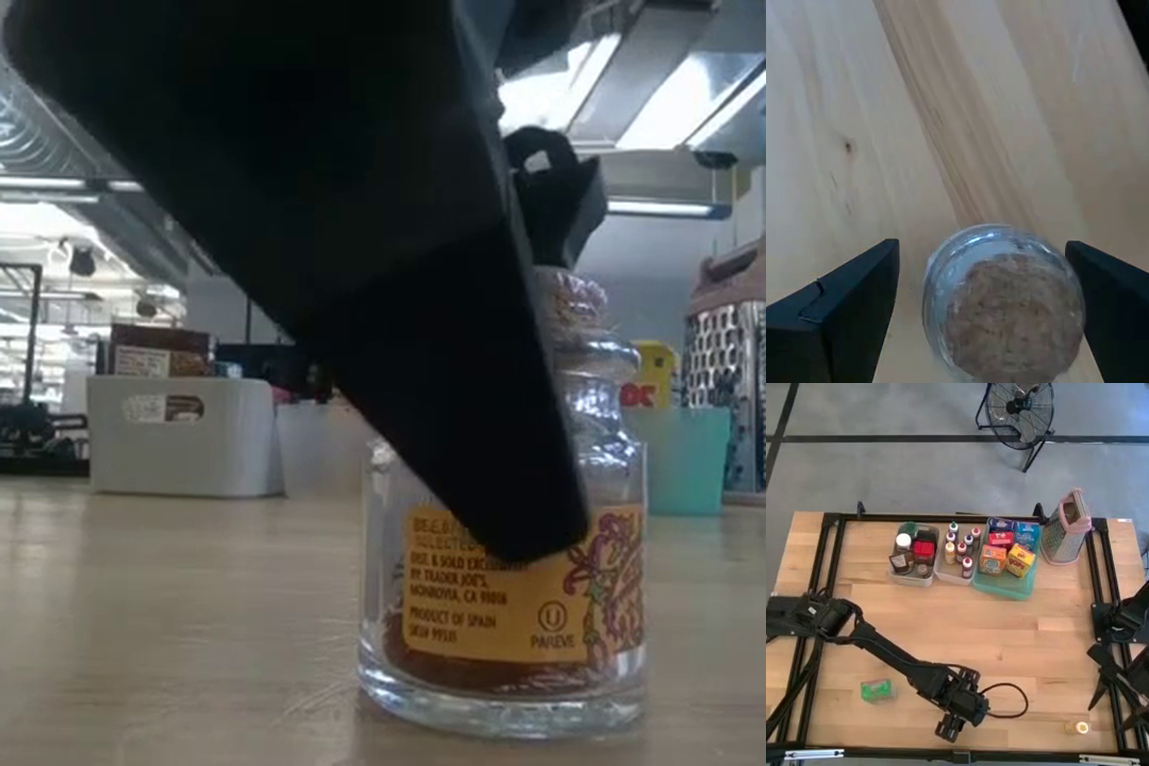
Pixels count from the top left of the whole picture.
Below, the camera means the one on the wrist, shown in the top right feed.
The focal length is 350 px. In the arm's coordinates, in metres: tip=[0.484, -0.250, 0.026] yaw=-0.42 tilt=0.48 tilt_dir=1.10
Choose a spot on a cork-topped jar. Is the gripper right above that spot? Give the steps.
Cork-topped jar: at (1004, 303)
Going straight down, the gripper lands at: (980, 255)
Gap right in the image ≈ 0.001 m
Gap up in the image ≈ -0.009 m
Image right, in the arm's axes = (cos(yaw), sin(yaw)) = (cos(-0.42), sin(-0.42)) = (0.913, -0.408)
Image up, in the arm's axes = (-sin(yaw), cos(yaw)) = (0.408, 0.913)
Move = gap right × image right + gap up × image up = 0.001 × (0.913, -0.408) + (-0.009) × (0.408, 0.913) = (-0.003, -0.009) m
New position = tip + move = (0.484, -0.250) + (-0.003, -0.009) = (0.481, -0.259) m
Length of the move = √((-0.003)² + (-0.009)²) = 0.009 m
Lined up (within 0.02 m)? 0.009 < 0.02, so yes
